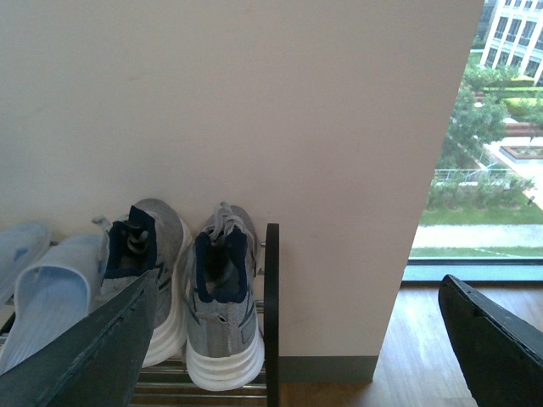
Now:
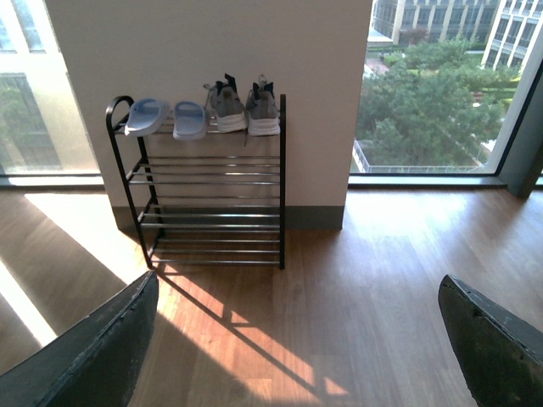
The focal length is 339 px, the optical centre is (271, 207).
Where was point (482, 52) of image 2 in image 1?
[481, 51]
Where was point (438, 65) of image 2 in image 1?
hidden
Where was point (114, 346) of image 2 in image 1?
on the gripper
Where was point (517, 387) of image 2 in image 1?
on the gripper
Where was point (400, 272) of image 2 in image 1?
hidden
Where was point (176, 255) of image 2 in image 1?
hidden
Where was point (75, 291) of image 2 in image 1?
hidden
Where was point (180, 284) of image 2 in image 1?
hidden
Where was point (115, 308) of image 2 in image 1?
on the gripper
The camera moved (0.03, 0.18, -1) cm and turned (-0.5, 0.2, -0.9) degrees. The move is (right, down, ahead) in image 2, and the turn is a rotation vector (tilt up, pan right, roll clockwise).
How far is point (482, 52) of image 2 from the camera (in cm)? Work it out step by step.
Same point in image 1: (481, 51)
Lens distortion: small
Corrected for the turn = (481, 51) rotated by (0.5, -0.2, 0.9) degrees = (483, 51)
Shift in x = 483 - 482 = 1 px, too small to triangulate
Depth by eye ~ 140.8 cm
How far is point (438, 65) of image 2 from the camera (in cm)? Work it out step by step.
Same point in image 1: hidden, so can't triangulate
Depth by eye ~ 144.1 cm
